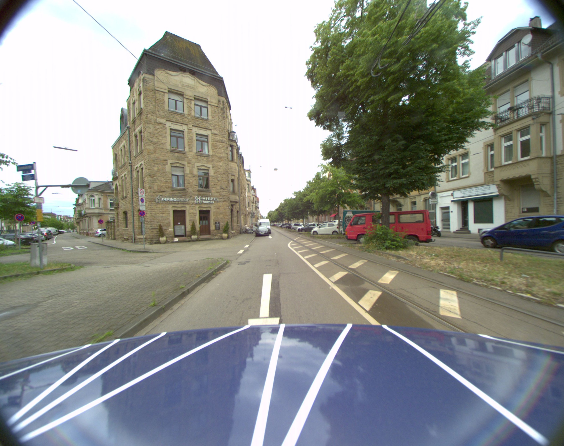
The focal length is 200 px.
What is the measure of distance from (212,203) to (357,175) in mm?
14681

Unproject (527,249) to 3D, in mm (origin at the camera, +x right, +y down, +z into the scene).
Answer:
(10574, 1050, 8551)

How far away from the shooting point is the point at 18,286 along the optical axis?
5477mm

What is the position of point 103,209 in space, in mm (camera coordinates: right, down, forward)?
(-36927, -3209, 40736)

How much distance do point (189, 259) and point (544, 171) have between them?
22107 mm

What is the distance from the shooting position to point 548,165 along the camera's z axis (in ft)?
41.2

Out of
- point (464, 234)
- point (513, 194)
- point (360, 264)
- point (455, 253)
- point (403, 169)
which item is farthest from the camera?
point (464, 234)

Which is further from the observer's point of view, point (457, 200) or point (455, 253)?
point (457, 200)

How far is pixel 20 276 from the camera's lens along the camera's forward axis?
6224 millimetres

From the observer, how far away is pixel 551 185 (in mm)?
12555

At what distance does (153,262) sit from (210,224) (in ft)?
35.3

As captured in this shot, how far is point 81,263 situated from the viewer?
1010 cm

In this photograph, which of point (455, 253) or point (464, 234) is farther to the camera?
point (464, 234)

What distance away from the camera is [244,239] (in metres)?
22.5

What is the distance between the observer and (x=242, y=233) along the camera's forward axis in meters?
31.0

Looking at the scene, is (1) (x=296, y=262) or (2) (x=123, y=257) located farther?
(2) (x=123, y=257)

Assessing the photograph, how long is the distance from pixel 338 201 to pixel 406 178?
9.44 meters

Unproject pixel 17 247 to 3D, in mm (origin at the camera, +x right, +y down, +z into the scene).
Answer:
(-20853, 1783, 15570)

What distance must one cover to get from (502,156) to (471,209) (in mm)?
4716

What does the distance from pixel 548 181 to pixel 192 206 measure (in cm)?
2648

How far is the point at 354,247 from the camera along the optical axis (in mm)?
11045

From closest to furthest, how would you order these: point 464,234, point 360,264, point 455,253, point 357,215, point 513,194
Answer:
point 360,264
point 455,253
point 357,215
point 513,194
point 464,234

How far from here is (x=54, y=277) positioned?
649 centimetres
